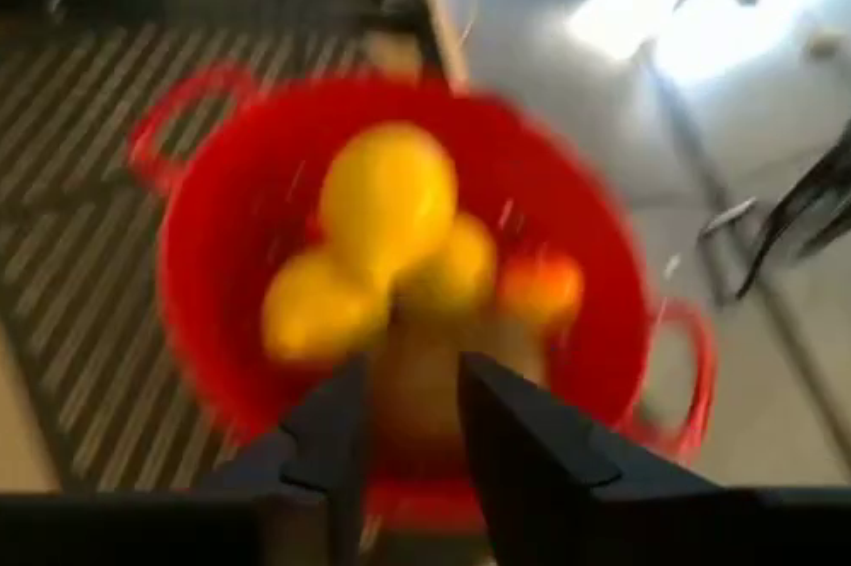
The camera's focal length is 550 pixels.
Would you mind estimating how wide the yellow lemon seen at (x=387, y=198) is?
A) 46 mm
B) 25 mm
A) 46 mm
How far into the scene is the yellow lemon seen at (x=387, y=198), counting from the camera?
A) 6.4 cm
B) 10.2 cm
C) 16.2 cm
C) 16.2 cm
